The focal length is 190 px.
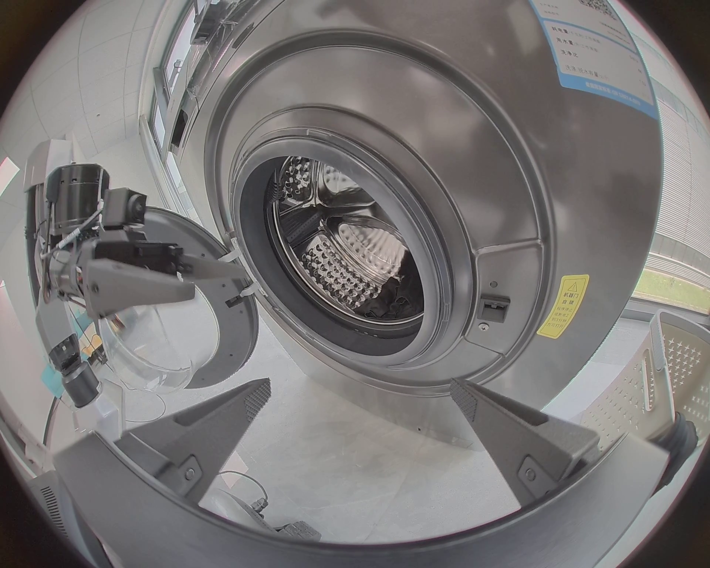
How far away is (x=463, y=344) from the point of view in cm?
15.9

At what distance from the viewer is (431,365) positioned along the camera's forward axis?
20.4cm

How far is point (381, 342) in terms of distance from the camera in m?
0.287

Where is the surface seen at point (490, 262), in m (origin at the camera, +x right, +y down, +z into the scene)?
(0.087, -0.014, 0.107)

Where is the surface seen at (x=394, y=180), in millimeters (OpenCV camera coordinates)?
(25, -65, 112)

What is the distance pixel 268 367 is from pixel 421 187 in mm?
832

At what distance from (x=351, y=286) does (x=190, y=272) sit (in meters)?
0.374

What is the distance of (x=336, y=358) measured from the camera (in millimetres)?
348

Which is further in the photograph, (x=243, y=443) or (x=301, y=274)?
(x=243, y=443)

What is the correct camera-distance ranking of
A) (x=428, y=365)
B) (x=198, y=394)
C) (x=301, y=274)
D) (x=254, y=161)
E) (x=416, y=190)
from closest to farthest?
(x=416, y=190), (x=254, y=161), (x=428, y=365), (x=301, y=274), (x=198, y=394)

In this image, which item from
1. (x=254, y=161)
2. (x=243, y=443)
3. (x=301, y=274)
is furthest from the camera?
(x=243, y=443)

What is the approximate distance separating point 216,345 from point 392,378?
1.210ft

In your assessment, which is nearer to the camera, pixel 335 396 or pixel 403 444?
pixel 403 444

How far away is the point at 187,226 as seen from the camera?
257mm

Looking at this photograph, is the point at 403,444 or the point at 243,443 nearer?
the point at 403,444

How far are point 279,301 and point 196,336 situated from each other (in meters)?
0.177

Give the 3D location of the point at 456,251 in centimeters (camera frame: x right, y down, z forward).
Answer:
(6.8, -2.2, 11.9)

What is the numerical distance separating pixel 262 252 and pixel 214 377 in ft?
1.162

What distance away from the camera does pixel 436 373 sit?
207mm

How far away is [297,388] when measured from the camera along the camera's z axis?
2.005 feet

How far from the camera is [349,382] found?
1.288 feet

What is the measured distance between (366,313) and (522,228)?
324 millimetres

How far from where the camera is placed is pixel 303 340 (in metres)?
0.402
